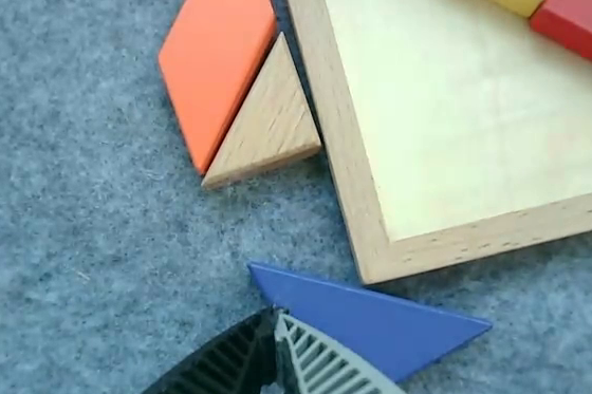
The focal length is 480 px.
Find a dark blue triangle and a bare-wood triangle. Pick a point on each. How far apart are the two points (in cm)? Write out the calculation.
Dark blue triangle: at (380, 325), depth ≈ 12.1 cm
Bare-wood triangle: at (267, 118), depth ≈ 12.8 cm
Gap in the image plane ≈ 6.1 cm
Depth gap = 12.8 - 12.1 = 0.7 cm
Straight-line distance = √(gap in the image plane² + depth gap²) = √(6.1² + 0.7²) = 6.1 cm
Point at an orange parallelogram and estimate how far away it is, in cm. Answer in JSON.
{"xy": [214, 72], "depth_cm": 12.9}
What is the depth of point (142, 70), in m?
0.14
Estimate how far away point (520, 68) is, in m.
0.13
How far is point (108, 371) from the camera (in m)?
0.13
